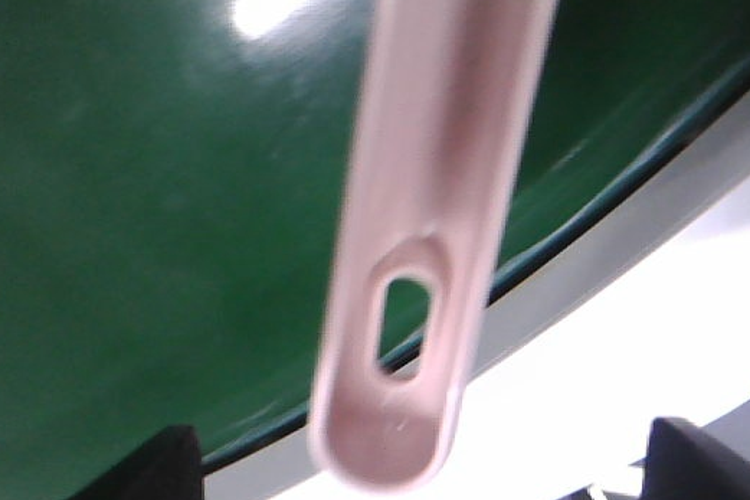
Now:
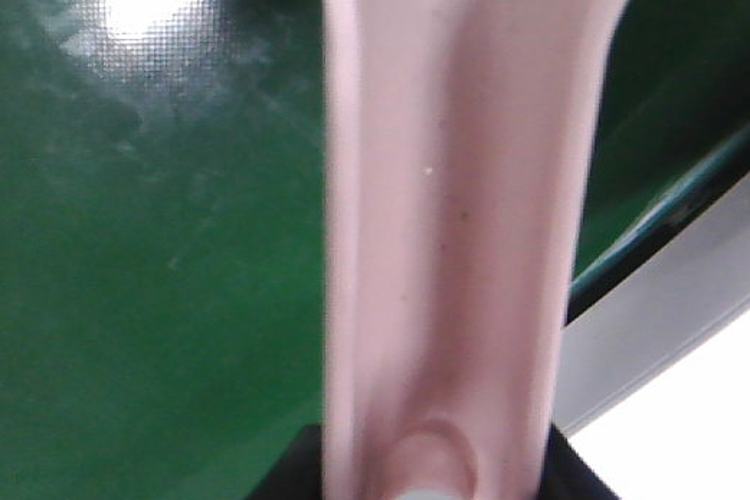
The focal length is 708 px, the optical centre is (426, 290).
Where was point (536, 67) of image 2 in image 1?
out of view
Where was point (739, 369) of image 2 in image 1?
[719, 250]
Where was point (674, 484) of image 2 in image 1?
[666, 360]
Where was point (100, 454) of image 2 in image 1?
[205, 320]
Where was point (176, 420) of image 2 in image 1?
[267, 294]
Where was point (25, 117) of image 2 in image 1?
[177, 21]
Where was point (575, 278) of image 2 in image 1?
[602, 189]
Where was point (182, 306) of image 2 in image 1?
[279, 191]
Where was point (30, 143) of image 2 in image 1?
[179, 43]
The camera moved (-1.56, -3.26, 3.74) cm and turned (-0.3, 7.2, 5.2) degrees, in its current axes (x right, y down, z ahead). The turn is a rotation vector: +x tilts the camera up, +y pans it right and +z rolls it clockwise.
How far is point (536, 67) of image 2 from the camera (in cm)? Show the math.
Match in image 1: out of view, so can't triangulate
Depth by eye ≈ 9.2 cm
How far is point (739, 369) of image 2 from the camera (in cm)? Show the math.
Match in image 1: (719, 250)
Lens distortion: small
With the camera's turn undone = (719, 250) rotated by (0.3, -7.2, -5.2) degrees = (615, 227)
Shift in y = 227 − 369 = -142 px
Pixels from centre = 227 − 290 = -63 px
Depth = (focal length × move down − pixels from centre × move ahead) ÷ shift = (708 × (-3.26) − (-63) × 3.74) ÷ (-142) = (-2308.08 − (-235.62)) ÷ (-142) = -2072.46 ÷ (-142) = 14.6 cm
